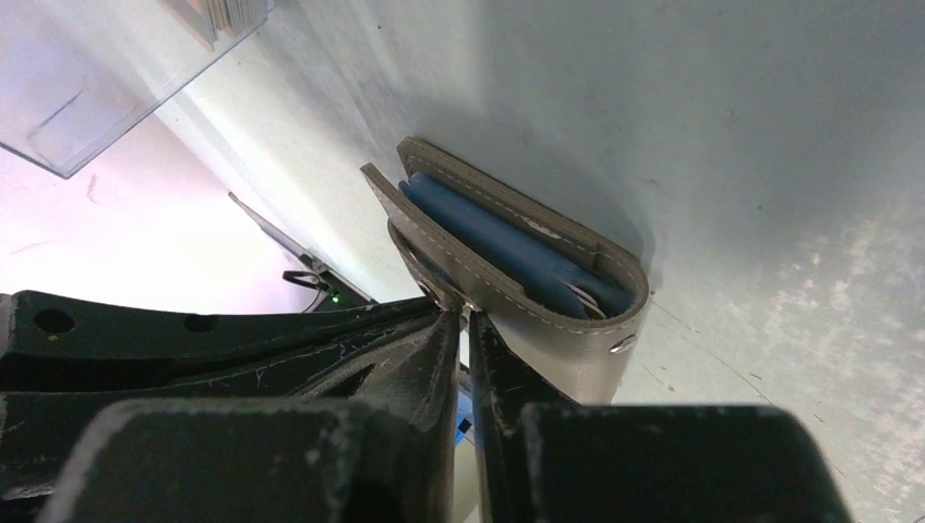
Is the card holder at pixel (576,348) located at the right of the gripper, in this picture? Yes
